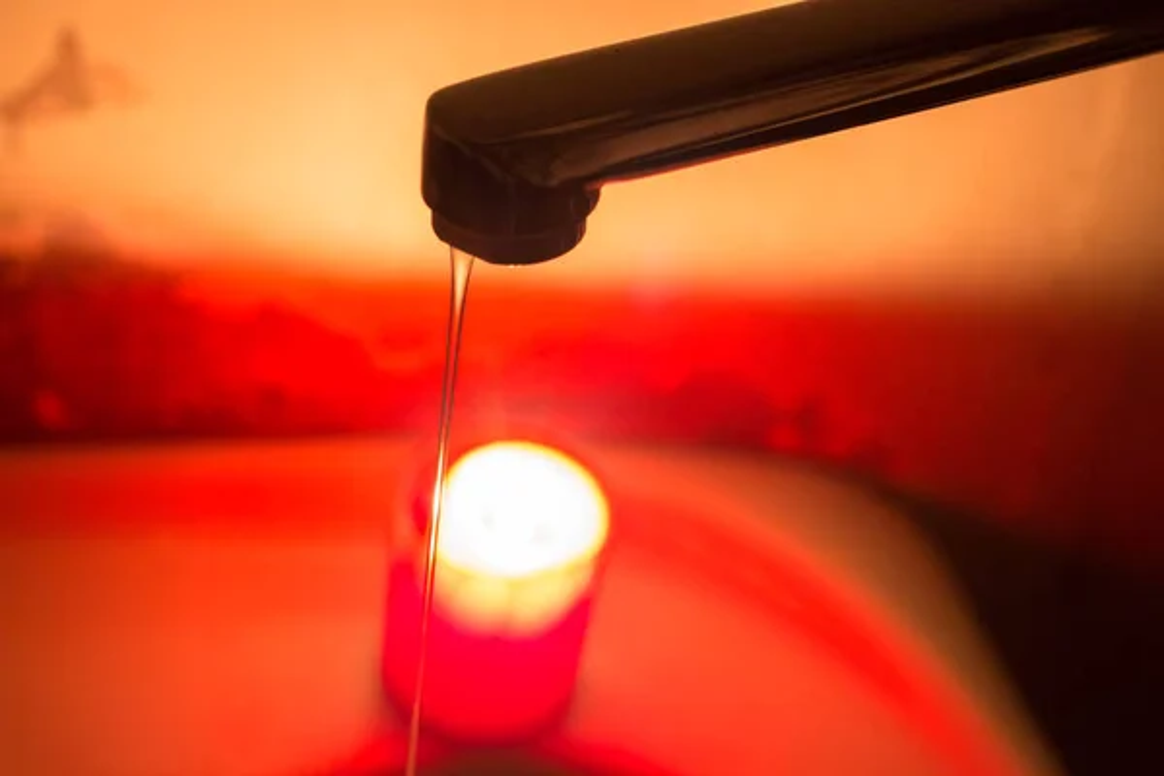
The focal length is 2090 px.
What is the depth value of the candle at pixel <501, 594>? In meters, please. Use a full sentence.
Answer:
The range from the camera to the candle at pixel <501, 594> is 0.498 m.
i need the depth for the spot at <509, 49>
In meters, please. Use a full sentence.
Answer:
Seen from the camera, the spot at <509, 49> lies at a depth of 0.528 m.
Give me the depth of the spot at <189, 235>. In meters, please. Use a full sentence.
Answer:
The spot at <189, 235> sits 0.550 m from the camera.
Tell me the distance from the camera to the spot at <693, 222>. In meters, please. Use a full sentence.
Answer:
The depth of the spot at <693, 222> is 0.564 m.
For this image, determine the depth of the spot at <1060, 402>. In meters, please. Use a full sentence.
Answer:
The picture puts the spot at <1060, 402> at a depth of 0.594 m.
